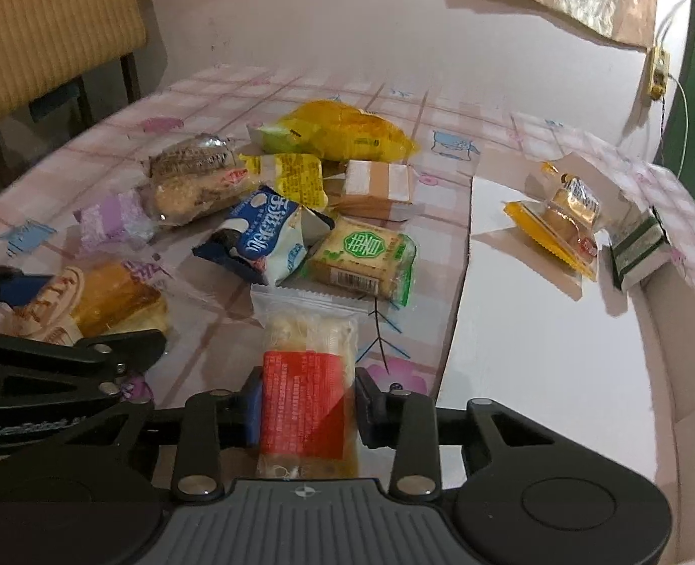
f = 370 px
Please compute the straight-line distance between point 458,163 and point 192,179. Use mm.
233mm
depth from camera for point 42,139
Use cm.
102.1cm
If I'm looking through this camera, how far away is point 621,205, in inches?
10.6in
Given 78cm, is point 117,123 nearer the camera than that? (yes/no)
yes
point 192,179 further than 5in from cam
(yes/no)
yes
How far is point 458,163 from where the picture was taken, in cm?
32.6cm
